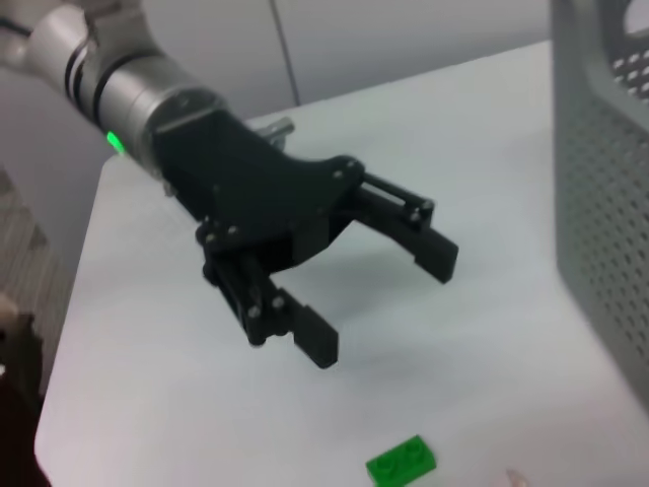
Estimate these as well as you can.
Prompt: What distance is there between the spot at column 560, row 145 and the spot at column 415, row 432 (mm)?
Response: About 169 mm

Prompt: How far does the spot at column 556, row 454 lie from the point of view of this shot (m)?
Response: About 0.304 m

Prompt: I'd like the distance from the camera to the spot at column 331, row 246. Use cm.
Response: About 46.6 cm

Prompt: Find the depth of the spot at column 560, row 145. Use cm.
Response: About 32.3 cm

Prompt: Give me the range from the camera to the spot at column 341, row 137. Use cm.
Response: About 59.7 cm

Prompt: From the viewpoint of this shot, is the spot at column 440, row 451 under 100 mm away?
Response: No

